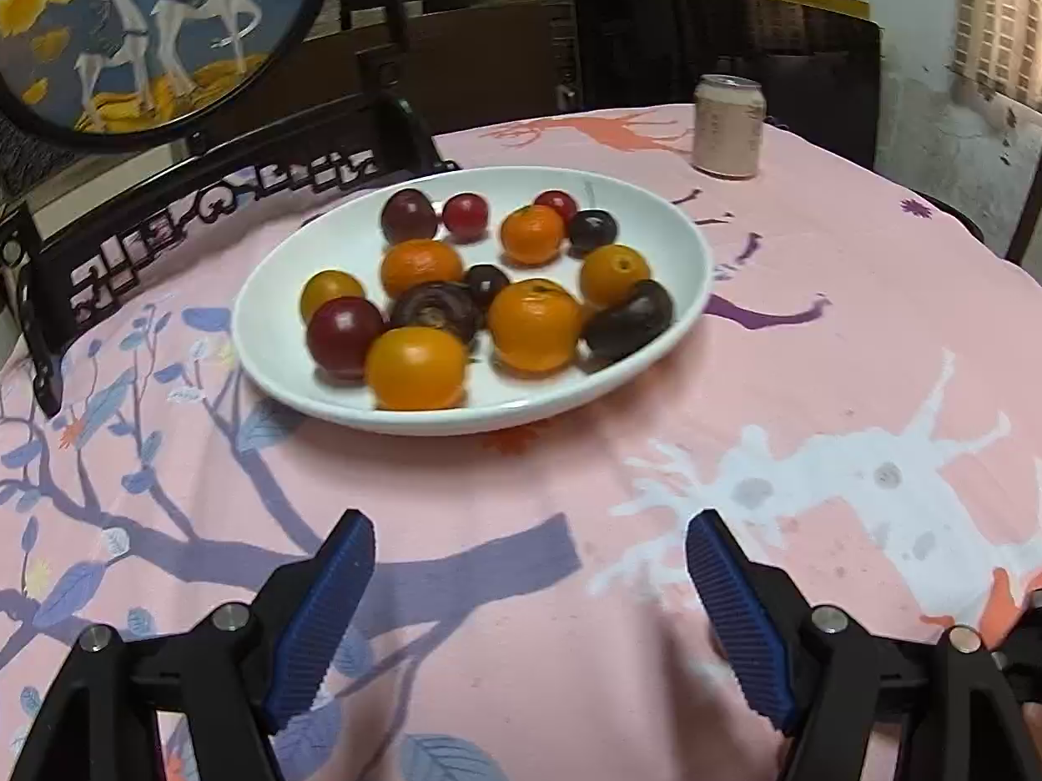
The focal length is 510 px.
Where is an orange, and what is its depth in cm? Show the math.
Position in the image: (535, 319)
Edges: (522, 371), (545, 278)
Span in pixels = sqrt((545 - 522)^2 + (371 - 278)^2) = 96 px
Physical span: about 3.9 cm
Distance from the camera = focal length * physical span / span in pixels = 510 * 3.9 / 96 = 20.7 cm
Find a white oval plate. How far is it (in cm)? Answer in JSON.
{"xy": [344, 240], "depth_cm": 32.1}
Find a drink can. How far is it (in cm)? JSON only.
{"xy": [729, 104], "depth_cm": 36.7}
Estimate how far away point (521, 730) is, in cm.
12.3
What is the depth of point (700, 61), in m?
1.00
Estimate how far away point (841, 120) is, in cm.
127.7
